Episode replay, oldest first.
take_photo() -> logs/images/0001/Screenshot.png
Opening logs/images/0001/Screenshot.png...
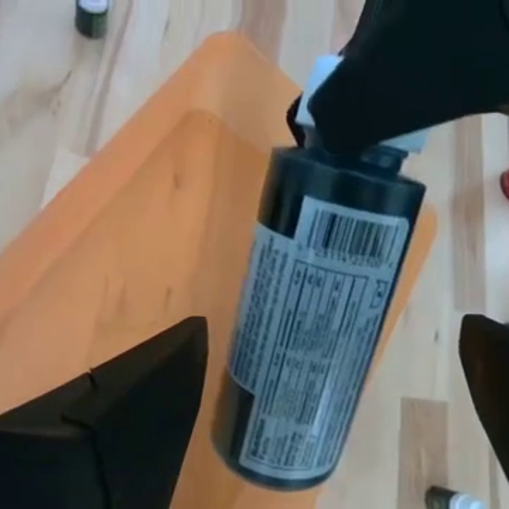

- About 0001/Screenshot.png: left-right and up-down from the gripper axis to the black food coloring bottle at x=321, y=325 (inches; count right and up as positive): (-0.2, 0.4)
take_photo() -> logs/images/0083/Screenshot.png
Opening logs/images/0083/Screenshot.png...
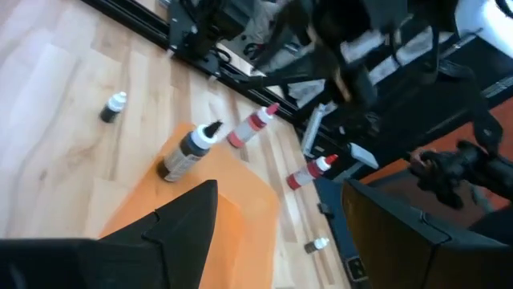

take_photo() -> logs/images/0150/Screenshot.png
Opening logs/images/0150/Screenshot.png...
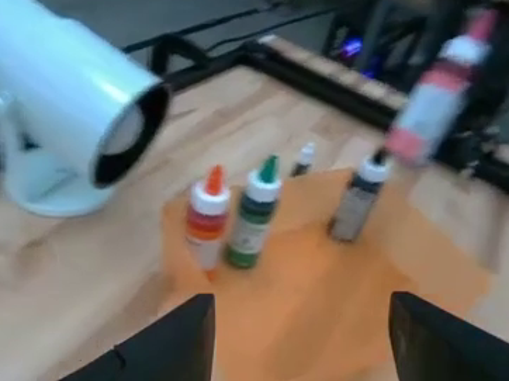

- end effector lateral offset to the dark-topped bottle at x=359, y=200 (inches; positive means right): 3.3
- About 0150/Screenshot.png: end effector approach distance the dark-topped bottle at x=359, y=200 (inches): 13.9
